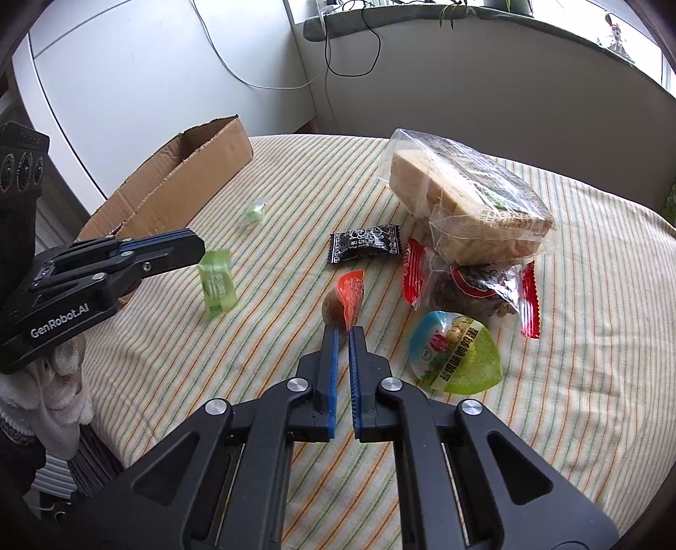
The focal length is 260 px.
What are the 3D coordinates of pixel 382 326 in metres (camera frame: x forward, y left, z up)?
(0.146, -0.025, -0.034)

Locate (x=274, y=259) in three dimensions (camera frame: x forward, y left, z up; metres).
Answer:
(0.196, 0.050, 0.005)

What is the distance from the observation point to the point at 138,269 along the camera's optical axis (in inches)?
3.92

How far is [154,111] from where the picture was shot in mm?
319

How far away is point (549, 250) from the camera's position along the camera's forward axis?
148 mm

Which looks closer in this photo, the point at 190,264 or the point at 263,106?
the point at 190,264

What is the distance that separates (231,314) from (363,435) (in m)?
0.13

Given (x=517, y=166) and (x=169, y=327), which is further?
(x=517, y=166)

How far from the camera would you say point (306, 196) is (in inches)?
9.31

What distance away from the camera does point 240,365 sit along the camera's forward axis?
14.5cm

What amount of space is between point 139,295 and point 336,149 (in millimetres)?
270

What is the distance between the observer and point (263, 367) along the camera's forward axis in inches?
5.60

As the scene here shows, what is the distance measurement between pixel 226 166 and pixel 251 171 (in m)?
0.03

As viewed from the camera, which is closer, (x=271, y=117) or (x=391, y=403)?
(x=391, y=403)

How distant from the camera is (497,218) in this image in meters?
0.11

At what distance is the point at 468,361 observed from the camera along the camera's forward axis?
4.19 inches

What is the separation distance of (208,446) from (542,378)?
15.7 cm

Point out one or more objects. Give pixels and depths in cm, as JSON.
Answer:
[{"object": "round egg snack pack", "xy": [344, 296], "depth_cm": 12.3}, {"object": "black packet", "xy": [366, 243], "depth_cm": 17.4}, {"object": "green-blue egg pack", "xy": [456, 354], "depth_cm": 10.9}]
